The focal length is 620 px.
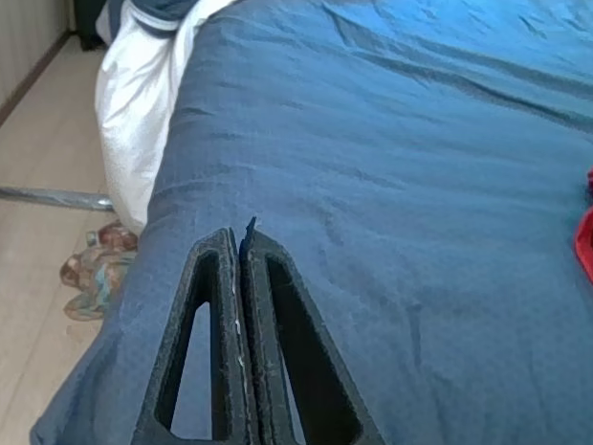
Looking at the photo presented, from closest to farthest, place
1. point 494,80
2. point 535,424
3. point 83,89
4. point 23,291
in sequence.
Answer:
point 535,424 < point 494,80 < point 23,291 < point 83,89

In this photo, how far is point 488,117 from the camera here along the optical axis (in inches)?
24.65

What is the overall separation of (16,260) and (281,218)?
0.894m

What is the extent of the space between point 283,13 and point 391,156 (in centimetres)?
36.7

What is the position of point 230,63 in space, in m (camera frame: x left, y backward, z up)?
(0.073, -0.686, 0.170)

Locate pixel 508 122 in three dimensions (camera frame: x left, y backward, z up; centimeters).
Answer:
(-18.8, -62.3, 9.0)

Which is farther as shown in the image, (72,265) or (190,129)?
(72,265)

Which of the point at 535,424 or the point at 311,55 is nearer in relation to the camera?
the point at 535,424

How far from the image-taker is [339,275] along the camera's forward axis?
0.413 metres

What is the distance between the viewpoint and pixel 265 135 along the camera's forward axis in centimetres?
54.7

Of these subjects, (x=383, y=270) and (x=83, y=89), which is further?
(x=83, y=89)

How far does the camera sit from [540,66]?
72.9 centimetres

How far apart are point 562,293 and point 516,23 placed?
1.748 feet

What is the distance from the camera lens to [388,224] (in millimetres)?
458

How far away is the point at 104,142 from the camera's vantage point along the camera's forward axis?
0.982 m

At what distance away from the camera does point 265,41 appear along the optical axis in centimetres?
74.4

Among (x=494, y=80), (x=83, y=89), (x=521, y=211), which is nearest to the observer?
(x=521, y=211)

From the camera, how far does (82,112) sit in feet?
5.425

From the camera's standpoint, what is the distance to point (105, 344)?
0.381 metres

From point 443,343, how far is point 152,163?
2.307 feet

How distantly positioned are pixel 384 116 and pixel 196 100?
0.601 feet

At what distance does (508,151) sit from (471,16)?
0.364 meters

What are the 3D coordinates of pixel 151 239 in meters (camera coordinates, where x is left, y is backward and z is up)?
(0.107, -0.449, -0.013)
